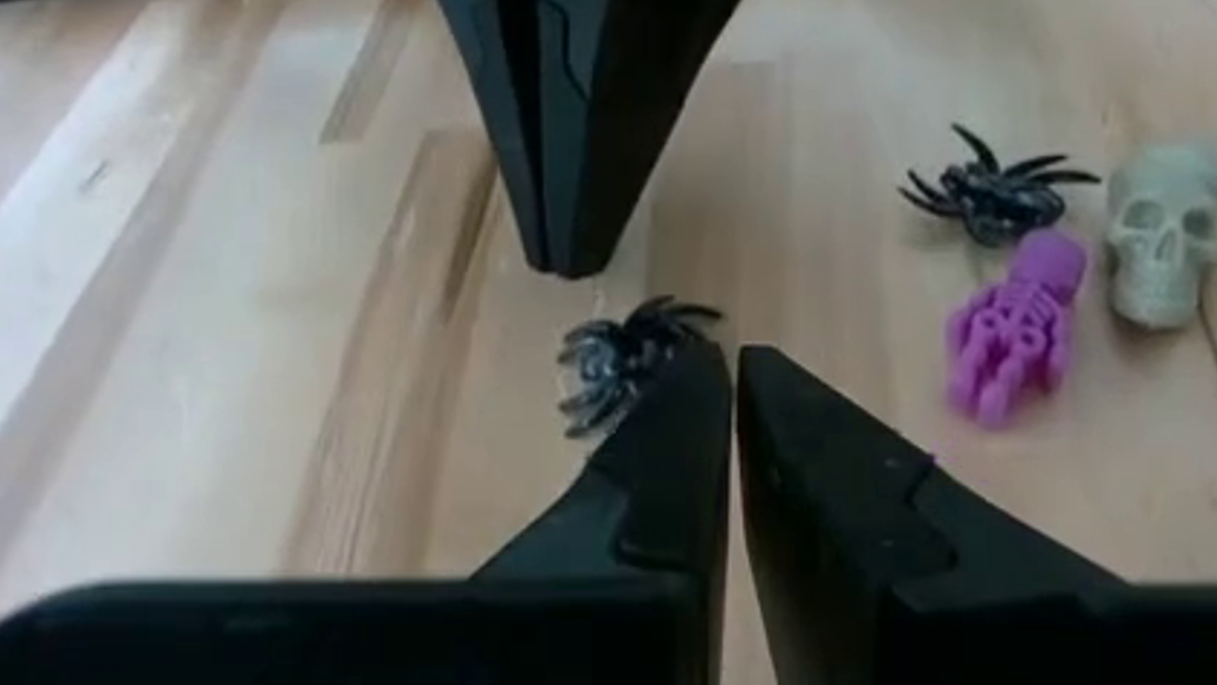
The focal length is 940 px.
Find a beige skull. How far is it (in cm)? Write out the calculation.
Position in the image: (1169, 226)
Opposite edges: (1173, 145), (1173, 328)
Span in the image = 328 − 145 = 183 px
True span ≈ 3.0 cm
Distance = focal length × true span / span in the image = 940 × 3.0 / 183 = 15.4 cm
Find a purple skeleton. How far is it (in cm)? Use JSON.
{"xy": [1016, 322], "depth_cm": 14.5}
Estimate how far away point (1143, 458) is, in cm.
13.6
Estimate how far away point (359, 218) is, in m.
0.21
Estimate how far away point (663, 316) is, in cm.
17.0
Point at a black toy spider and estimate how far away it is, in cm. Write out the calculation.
Position in the image: (628, 356)
Opposite edges: (559, 407), (674, 302)
Span in the image = √((674 − 559)² + (407 − 302)²) = 156 px
True span ≈ 2.8 cm
Distance = focal length × true span / span in the image = 940 × 2.8 / 156 = 16.9 cm
